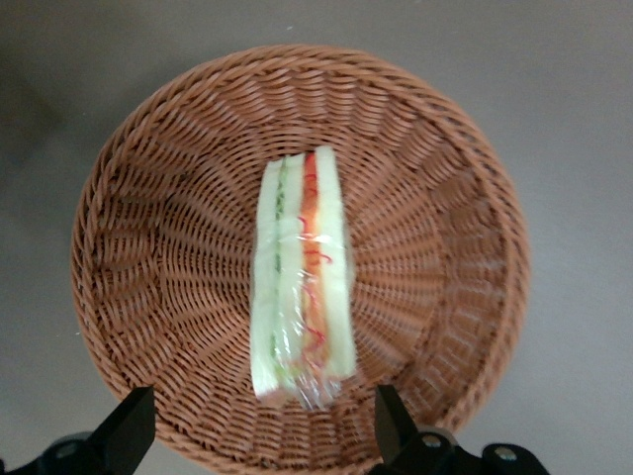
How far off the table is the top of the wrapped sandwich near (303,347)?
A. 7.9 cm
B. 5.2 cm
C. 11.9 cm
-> C.
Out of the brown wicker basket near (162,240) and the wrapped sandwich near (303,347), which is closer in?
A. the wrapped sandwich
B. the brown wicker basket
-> A.
